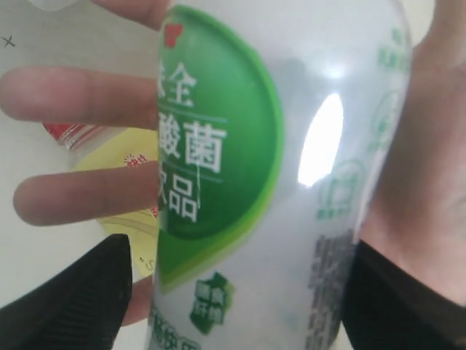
Using the camera on the wrist, should the hand be nudged up or down to point right at the bottle near [243, 112]?
Answer: up
Checking: how far is the bottle near [243, 112] from my camera right now?
Answer: 7.1 cm
